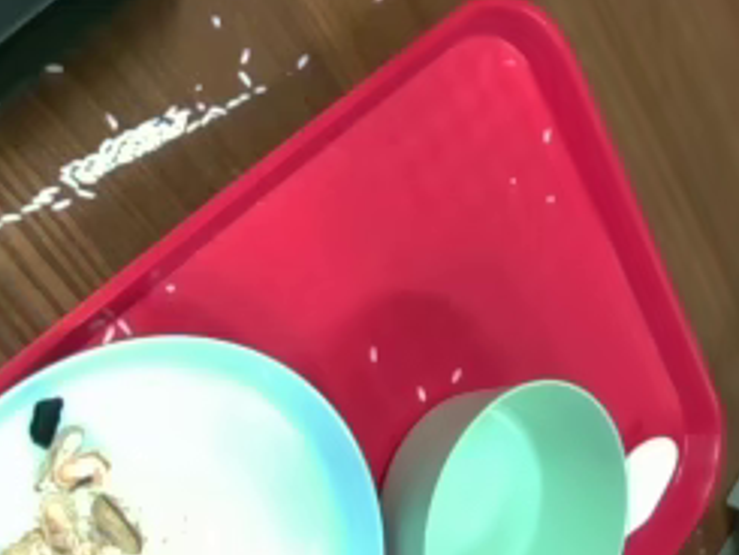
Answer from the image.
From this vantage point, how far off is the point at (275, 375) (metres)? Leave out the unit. 0.345
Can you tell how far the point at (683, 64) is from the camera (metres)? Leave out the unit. 0.516
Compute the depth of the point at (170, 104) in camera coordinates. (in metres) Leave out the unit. 0.342
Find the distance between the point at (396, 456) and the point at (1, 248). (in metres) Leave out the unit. 0.173
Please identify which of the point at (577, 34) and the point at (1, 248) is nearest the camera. point at (1, 248)
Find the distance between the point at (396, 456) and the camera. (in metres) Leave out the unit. 0.395
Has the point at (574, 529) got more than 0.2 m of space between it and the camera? Yes
